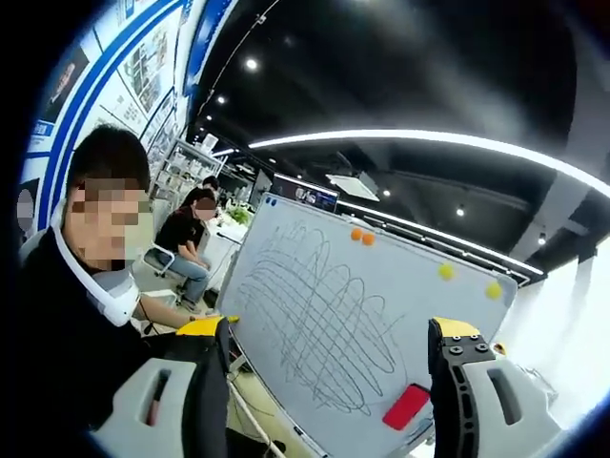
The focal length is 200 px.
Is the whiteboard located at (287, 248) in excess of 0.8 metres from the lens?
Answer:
Nope
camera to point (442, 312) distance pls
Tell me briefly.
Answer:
In camera coordinates, point (442, 312) has a depth of 0.28 metres.
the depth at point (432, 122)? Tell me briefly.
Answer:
Point (432, 122) has a depth from the camera of 1.73 metres.
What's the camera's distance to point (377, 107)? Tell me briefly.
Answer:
Looking through the camera, point (377, 107) is about 1.98 metres away.
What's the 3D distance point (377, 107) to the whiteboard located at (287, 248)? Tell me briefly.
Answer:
distance from point (377, 107) to the whiteboard located at (287, 248) is roughly 2.18 metres
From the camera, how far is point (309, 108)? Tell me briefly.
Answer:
In camera coordinates, point (309, 108) has a depth of 2.53 metres.
